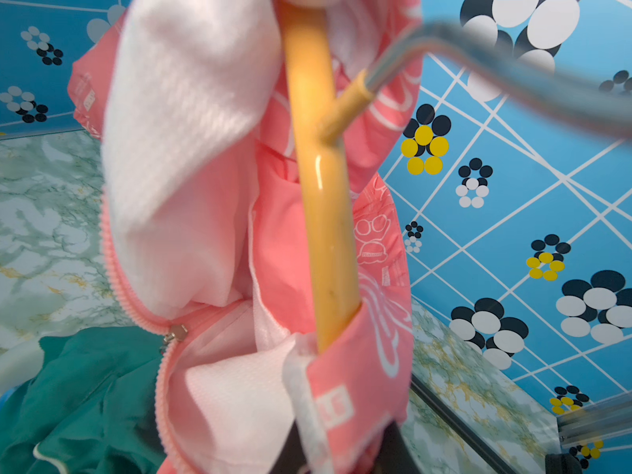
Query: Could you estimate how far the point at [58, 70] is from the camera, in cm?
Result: Close to 55.9 centimeters.
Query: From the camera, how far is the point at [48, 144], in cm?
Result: That's 52.9 centimeters.
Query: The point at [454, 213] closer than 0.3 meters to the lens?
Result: No.
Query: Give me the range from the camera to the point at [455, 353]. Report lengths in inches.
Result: It's 21.8 inches away.
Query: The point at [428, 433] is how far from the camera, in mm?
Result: The point at [428, 433] sits about 426 millimeters away.
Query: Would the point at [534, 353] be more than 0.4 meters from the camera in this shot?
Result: Yes.
